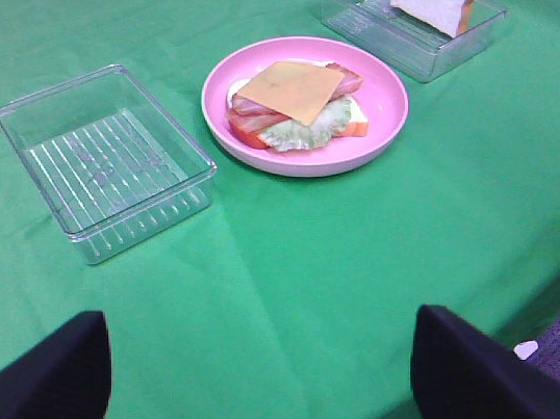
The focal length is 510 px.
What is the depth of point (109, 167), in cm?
50.3
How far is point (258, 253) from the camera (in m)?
0.436
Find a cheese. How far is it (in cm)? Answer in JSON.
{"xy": [295, 88], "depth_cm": 52.7}
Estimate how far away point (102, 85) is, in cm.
53.6
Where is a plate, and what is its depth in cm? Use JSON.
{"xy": [380, 96], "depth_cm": 55.2}
